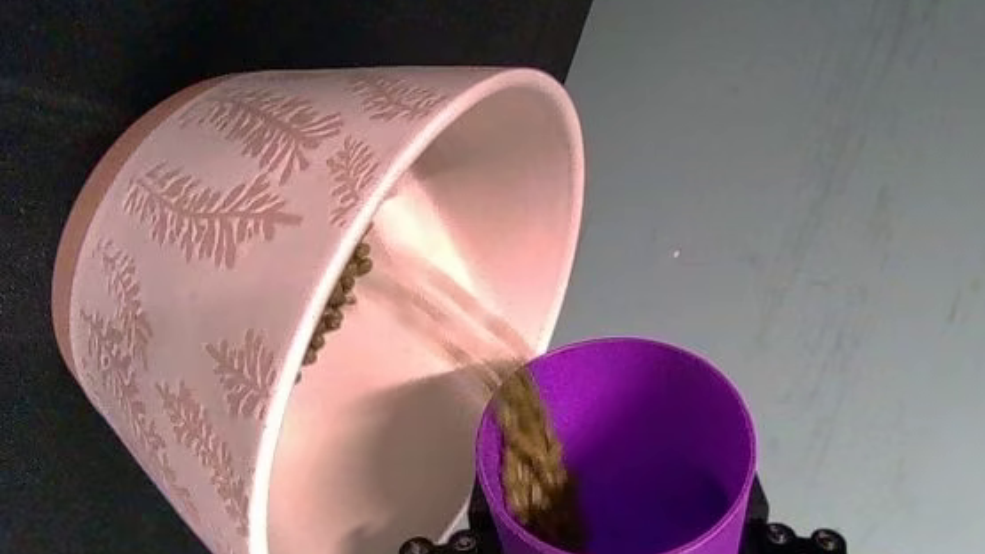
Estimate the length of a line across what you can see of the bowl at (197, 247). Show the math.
Physical size ≈ 9.6 cm
Edges: (190, 527), (409, 67)
Size in pixels = sqrt((409 - 190)^2 + (527 - 67)^2) = 509 px
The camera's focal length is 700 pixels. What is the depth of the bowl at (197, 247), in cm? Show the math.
Depth = focal length * physical size / size in pixels = 700 * 9.6 / 509 = 13.2 cm
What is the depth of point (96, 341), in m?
0.134
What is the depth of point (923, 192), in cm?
58.9
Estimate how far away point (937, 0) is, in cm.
59.5
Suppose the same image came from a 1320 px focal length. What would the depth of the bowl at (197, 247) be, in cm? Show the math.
Depth = focal length * physical size / size in pixels = 1320 * 9.6 / 509 = 24.9 cm
